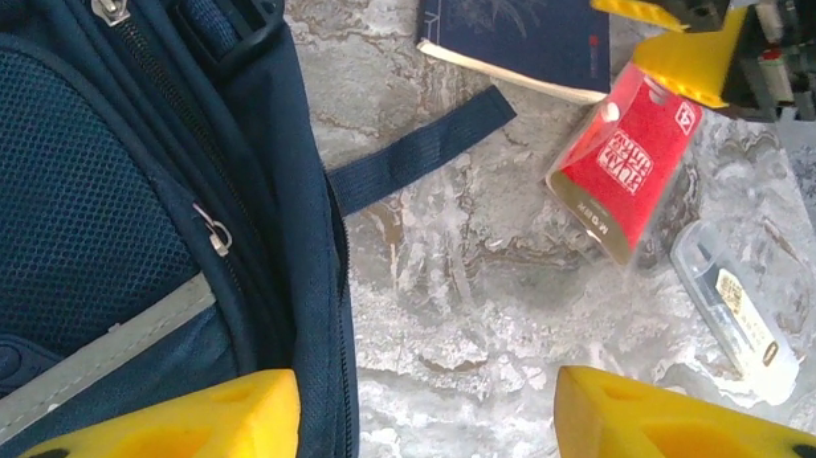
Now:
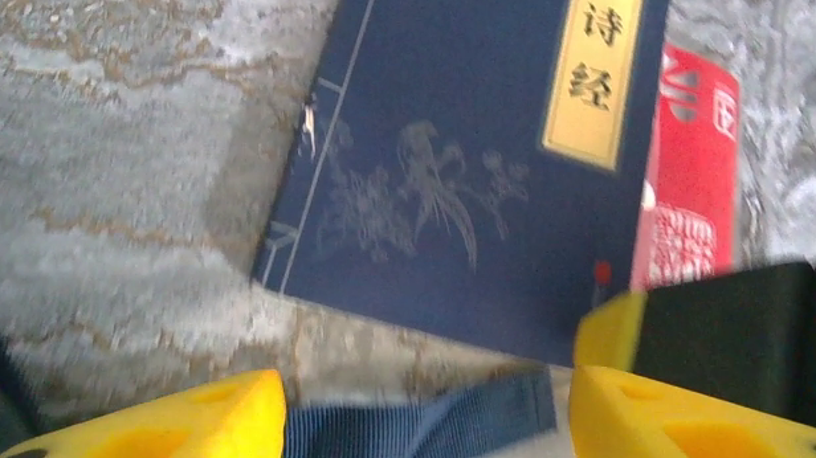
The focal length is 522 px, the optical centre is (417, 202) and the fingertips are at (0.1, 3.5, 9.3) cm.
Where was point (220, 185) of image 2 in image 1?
[365, 99]
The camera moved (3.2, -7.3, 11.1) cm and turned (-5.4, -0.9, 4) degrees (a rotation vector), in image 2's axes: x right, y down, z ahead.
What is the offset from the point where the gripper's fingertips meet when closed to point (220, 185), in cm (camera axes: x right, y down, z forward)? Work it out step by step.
Match in image 1: (365, 99)
Lens distortion: small
With the camera's turn undone = (365, 99) rotated by (5.4, 0.9, -4) degrees = (363, 51)
Shift in x = 363 - 220 = 143 px
Pixels from centre = 363 - 417 = -54 px
Depth = (focal length × move right - pixels from centre × move ahead) / shift = (522 × 3.2 - (-54) × 11.1) / 143 = (1670.4 - (-599.4)) / 143 = 2269.8 / 143 = 15.9 cm
Right of the camera = (x - centre x) × depth / focal length = (220 - 417) × 15.9 / 522 = -6.0 cm
Down from the camera = (y - centre y) × depth / focal length = (185 - 202) × 15.9 / 522 = -0.5 cm
Offset = (right, down, depth) - fingertips = (-6.0, -0.5, 15.9) - (0.1, 3.5, 9.3) = (-6.1, -4.0, 6.6) cm
Between the fingers? no
